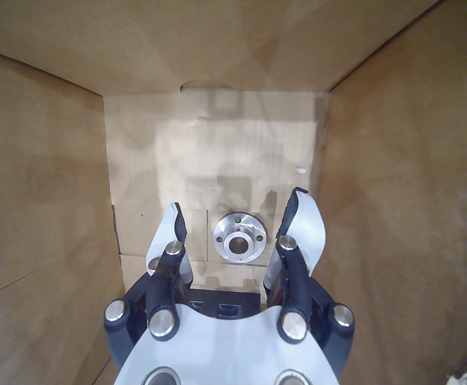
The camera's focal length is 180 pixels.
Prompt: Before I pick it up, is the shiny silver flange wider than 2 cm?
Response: yes

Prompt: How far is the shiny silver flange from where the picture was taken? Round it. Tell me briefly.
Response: Approximately 17 cm.

